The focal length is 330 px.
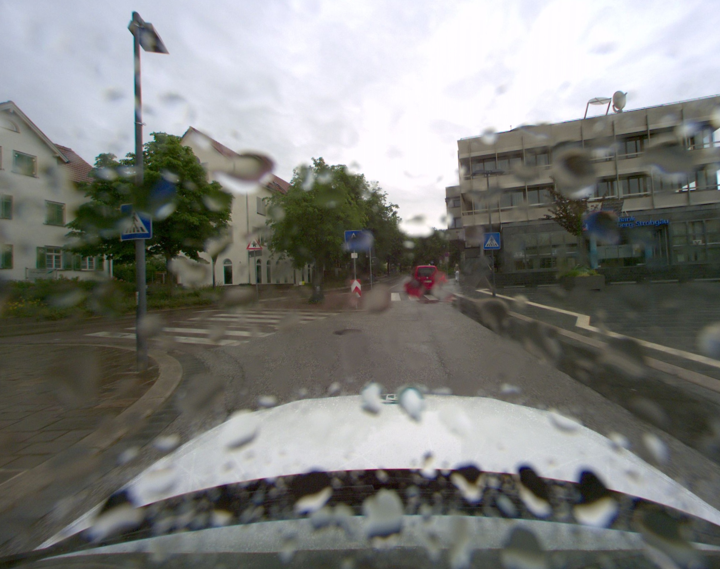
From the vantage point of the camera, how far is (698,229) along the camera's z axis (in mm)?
21461

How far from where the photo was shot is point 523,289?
1963cm

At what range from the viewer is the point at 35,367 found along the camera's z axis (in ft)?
20.7

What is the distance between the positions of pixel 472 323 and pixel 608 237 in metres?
23.1

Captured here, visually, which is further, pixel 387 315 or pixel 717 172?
pixel 717 172

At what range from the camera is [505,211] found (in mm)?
29892

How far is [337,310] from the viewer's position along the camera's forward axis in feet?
44.9

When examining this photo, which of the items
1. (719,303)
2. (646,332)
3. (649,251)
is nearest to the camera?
(646,332)

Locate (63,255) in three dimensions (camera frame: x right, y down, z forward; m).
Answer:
(-18.02, -1.78, 21.78)

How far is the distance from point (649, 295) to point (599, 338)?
8.50 m

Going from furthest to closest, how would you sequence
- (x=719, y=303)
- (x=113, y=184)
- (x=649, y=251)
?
(x=649, y=251) > (x=719, y=303) > (x=113, y=184)

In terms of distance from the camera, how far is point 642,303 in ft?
33.0

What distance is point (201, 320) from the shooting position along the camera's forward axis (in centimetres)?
1248

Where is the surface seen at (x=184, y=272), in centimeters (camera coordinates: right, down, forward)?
(-1664, -116, 3296)

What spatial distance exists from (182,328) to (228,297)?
1039 centimetres

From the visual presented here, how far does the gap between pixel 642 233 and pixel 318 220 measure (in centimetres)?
2492

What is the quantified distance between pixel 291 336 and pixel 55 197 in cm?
2206

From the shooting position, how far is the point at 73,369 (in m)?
6.08

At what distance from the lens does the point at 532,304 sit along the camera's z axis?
12.2 m

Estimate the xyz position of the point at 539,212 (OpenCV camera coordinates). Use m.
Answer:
(16.81, -6.64, 28.76)

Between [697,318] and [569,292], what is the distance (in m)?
9.16

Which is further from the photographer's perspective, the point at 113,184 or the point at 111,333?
the point at 111,333

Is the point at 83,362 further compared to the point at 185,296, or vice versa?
the point at 185,296
